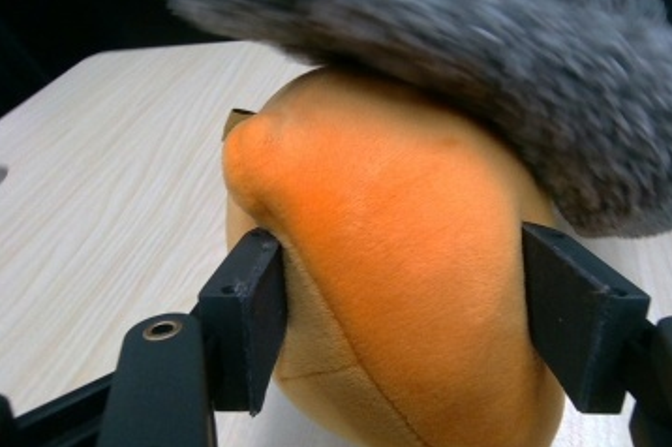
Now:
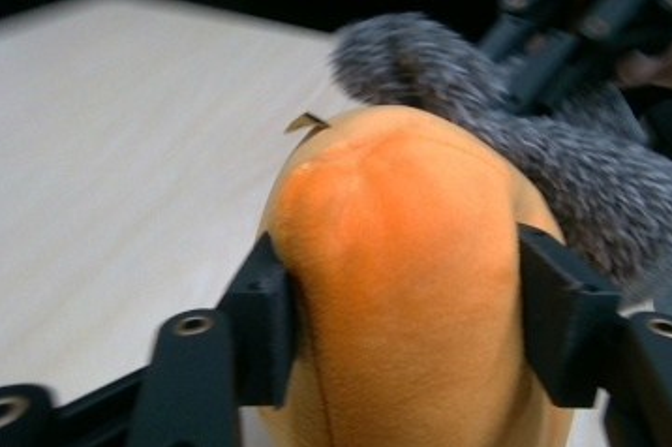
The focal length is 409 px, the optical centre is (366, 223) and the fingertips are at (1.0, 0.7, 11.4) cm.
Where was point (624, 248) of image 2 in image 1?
[618, 186]
